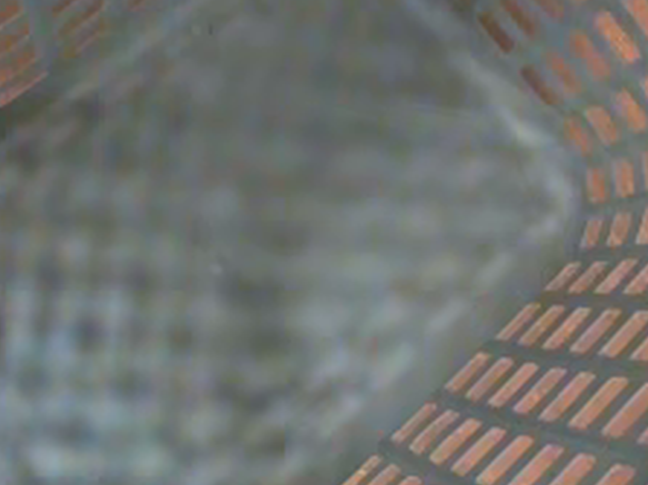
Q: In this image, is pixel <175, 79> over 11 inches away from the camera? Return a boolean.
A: true
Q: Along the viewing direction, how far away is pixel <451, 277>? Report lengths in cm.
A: The depth is 48.5 centimetres.
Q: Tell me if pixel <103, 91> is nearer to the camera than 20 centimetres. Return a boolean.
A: false
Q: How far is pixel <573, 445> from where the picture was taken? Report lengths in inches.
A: Roughly 13.0 inches.
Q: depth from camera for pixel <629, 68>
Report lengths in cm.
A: That's 42.0 centimetres.
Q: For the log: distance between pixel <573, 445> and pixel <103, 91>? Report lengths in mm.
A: Roughly 272 millimetres in a straight line.
